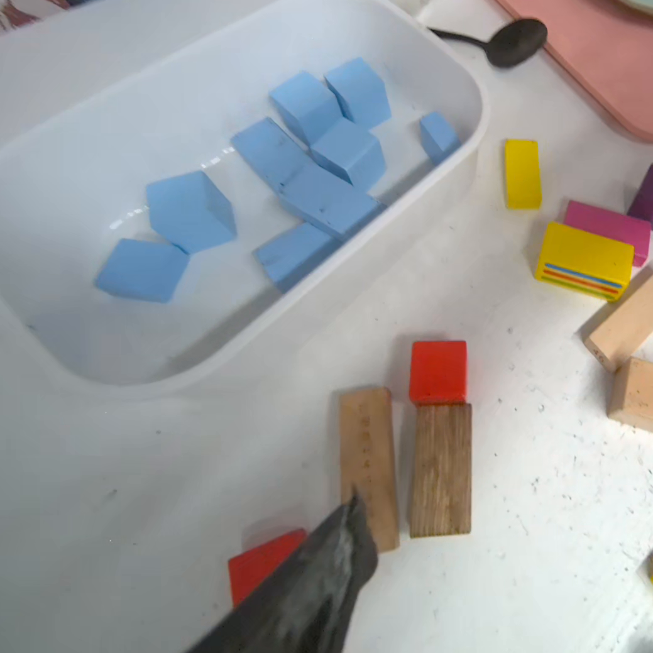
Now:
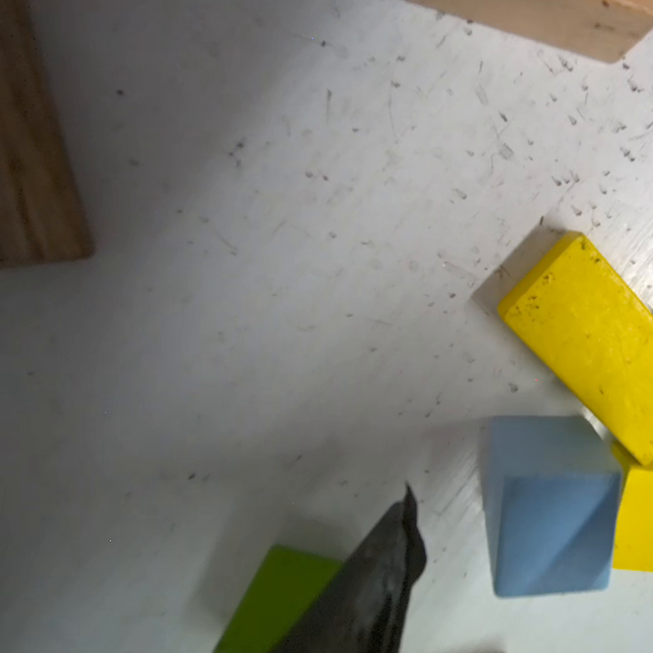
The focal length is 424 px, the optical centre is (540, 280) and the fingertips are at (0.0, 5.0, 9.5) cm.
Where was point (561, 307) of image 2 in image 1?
out of view
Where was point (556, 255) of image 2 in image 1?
out of view
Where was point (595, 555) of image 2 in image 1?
out of view
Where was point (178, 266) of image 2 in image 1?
[503, 540]
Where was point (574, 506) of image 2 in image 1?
out of view
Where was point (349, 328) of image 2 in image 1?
[575, 584]
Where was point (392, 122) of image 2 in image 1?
[600, 472]
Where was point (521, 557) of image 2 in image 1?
out of view
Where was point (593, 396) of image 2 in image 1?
out of view
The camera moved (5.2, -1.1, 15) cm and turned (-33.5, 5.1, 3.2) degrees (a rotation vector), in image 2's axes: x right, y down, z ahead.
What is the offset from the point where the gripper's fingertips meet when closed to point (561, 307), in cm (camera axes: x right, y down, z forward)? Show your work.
In image 1: out of view, so can't triangulate
Depth ≈ 11.1 cm
Right of the camera = (x - centre x) × depth / focal length = (561 - 540) × 11.1 / 424 = 0.5 cm
Down from the camera = (y - centre y) × depth / focal length = (307 - 280) × 11.1 / 424 = 0.7 cm
From the fingertips = (right, down, depth) - fingertips = (0.5, 0.7, 11.1) - (0.0, 5.0, 9.5) = (0.5, -4.3, 1.6) cm
Is that point where the fingertips would close? no
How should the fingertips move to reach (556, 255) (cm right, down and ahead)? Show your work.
In image 1: out of view, so can't triangulate
Depth ≈ 11.1 cm
Right of the camera = (x - centre x) × depth / focal length = (556 - 540) × 11.1 / 424 = 0.4 cm
Down from the camera = (y - centre y) × depth / focal length = (255 - 280) × 11.1 / 424 = -0.7 cm
From the fingertips = (right, down, depth) - fingertips = (0.4, -0.7, 11.1) - (0.0, 5.0, 9.5) = (0.4, -5.7, 1.6) cm
Is that point where the fingertips would close? no
